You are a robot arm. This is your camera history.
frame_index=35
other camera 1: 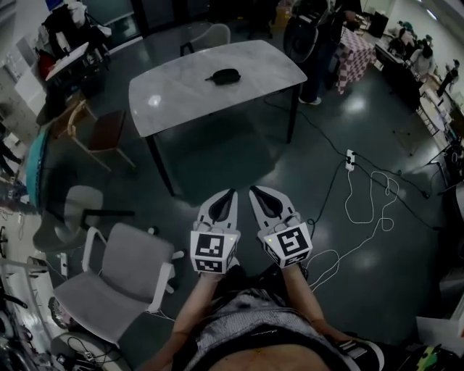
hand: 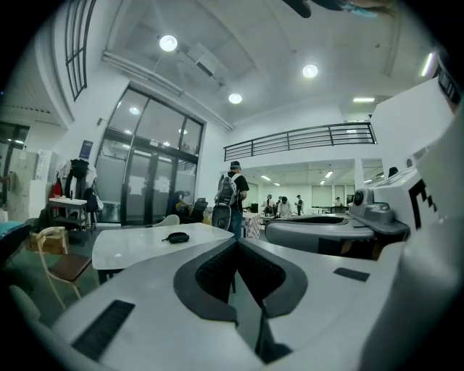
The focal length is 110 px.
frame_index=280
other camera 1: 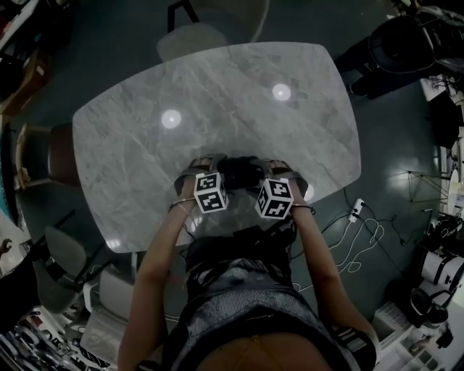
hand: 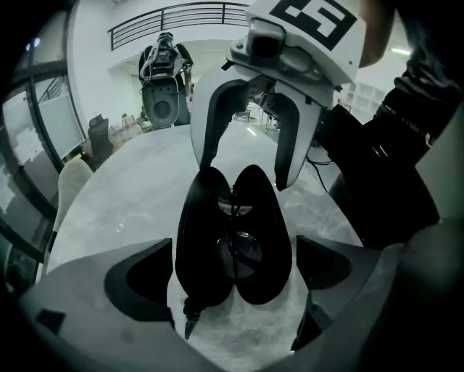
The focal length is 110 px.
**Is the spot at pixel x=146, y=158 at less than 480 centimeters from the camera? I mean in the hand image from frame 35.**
Yes

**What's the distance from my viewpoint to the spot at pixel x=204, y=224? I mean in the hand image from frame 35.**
136 centimeters

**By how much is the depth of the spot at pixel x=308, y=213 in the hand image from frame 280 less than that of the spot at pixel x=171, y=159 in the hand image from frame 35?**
337 centimeters

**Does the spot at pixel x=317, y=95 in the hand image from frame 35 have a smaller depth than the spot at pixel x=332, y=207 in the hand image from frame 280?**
No

